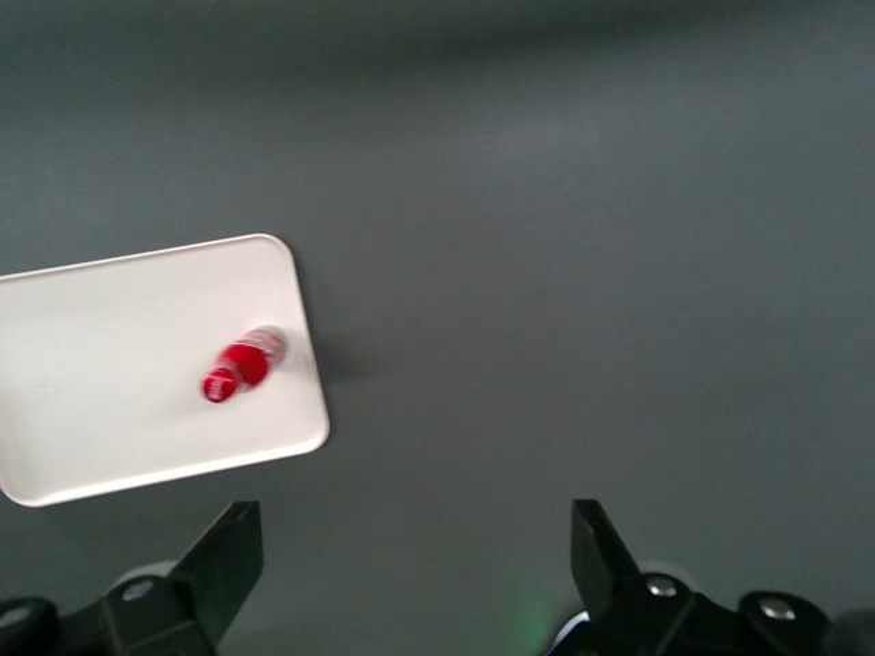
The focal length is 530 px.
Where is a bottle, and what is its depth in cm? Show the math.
Position in the image: (248, 361)
Endpoints: (226, 347), (261, 382)
Size in pixels = sqrt((261 - 226)**2 + (382 - 347)**2) = 49 px
Physical size ~ 4.6 cm
Depth = focal length * physical size / size in pixels = 530 * 4.6 / 49 = 49.8 cm
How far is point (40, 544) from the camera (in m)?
0.61
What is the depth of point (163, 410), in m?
0.60
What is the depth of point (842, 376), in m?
0.71
